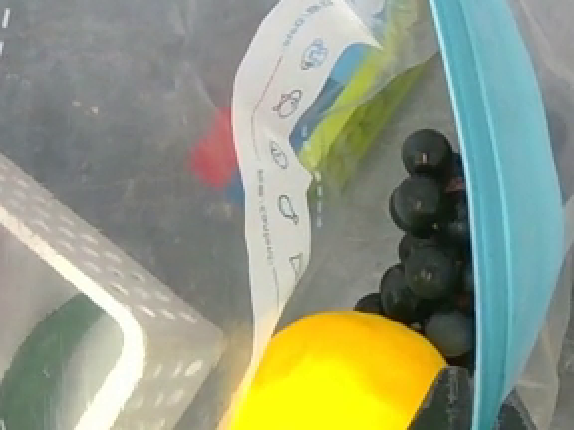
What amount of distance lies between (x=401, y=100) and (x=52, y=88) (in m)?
0.176

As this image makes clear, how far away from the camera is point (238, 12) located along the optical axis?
41.2 centimetres

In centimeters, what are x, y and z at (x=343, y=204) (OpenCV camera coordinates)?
(2.5, -0.5, 37.2)

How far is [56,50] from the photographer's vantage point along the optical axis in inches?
17.73

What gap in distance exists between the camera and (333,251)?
0.370m

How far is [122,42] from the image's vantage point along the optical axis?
17.15 inches

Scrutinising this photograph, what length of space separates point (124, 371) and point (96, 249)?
0.266 feet

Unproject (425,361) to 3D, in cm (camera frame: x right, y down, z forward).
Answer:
(4.0, 4.2, 24.6)

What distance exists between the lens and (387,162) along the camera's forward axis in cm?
36.7

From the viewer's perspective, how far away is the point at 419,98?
36.4 cm

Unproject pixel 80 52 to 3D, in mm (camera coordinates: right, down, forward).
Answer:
(-93, -75, 445)

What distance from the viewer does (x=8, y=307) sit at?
36.8cm

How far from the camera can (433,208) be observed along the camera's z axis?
28.7 centimetres

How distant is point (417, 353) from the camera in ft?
0.812
